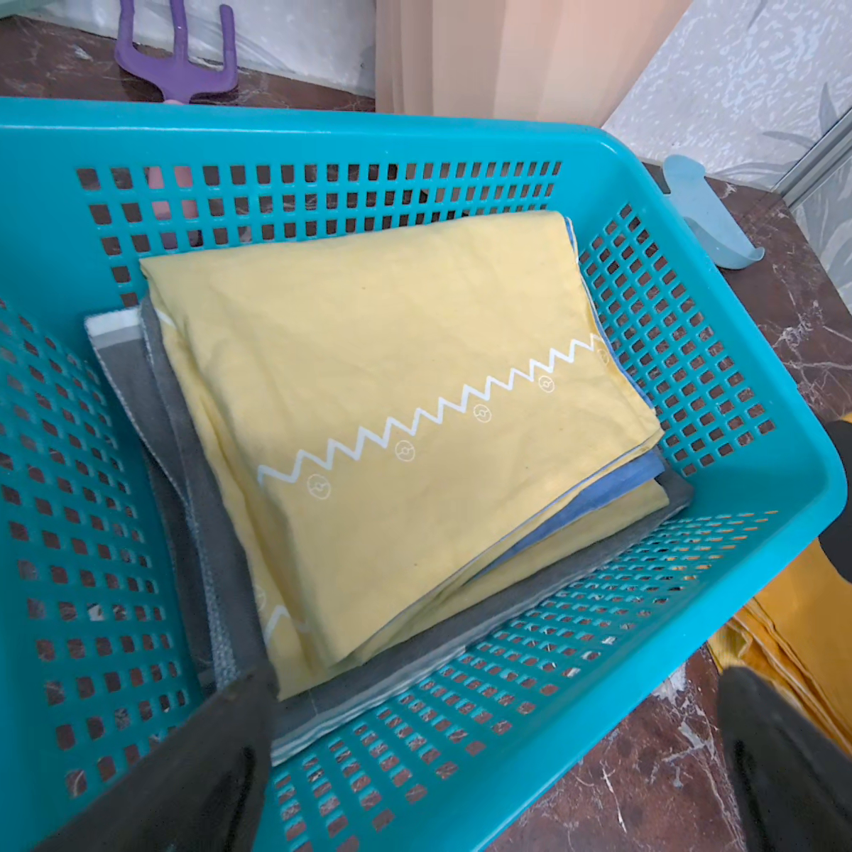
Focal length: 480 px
For a straight-on approach to the purple garden fork near (180, 78), shift the end effector 211 millimetres left and 137 millimetres up.
Right now, the grey cloth near (327, 705) is 132 millimetres from the gripper tips.
The lateral move that lines the hand up with the teal basket near (10, 217) is 171 millimetres left.
Aligning the fingers with the yellow cloth near (332, 344), as seen in the wrist camera, takes a vertical move of 15 millimetres up.
With respect to the gripper tips, the lateral displacement of the yellow cloth near (332, 344) is 78 millimetres left.
